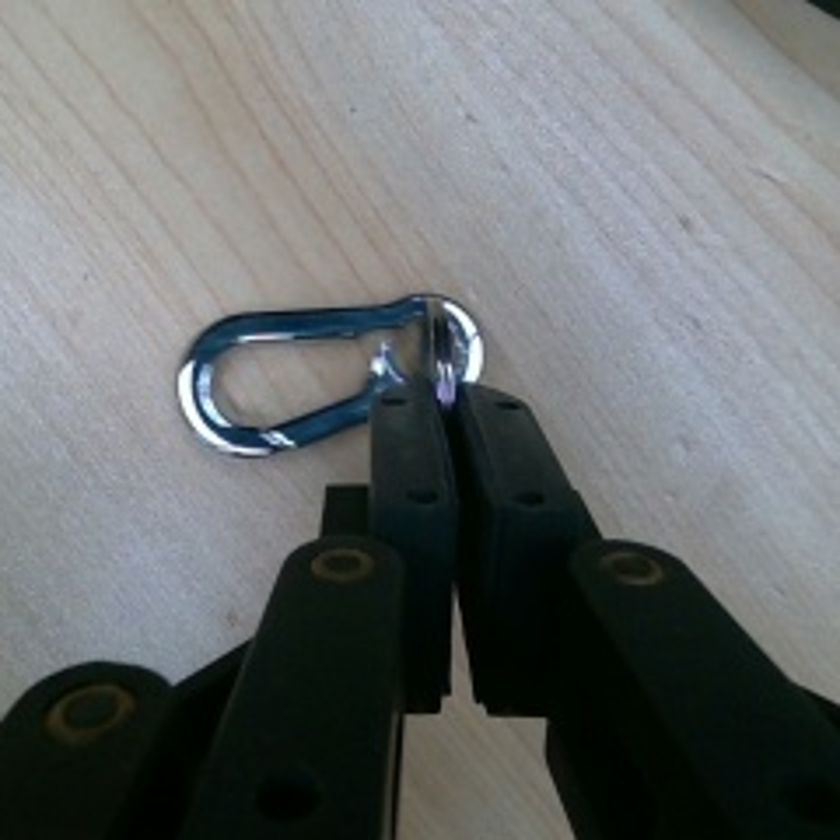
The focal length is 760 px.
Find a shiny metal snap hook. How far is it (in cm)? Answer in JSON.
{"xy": [306, 323], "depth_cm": 12.5}
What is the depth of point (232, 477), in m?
0.126
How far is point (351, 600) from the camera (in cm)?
6.8
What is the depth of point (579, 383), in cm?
12.9
